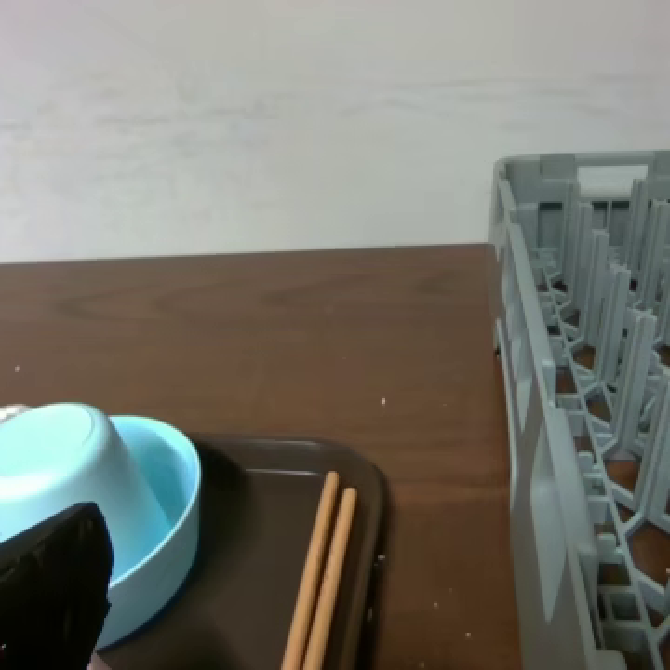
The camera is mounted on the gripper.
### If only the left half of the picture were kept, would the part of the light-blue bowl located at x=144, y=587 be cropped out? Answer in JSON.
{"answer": "no"}

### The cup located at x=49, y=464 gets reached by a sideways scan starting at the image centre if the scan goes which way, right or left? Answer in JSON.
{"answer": "left"}

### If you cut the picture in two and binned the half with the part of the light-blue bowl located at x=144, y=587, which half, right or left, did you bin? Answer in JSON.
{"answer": "left"}

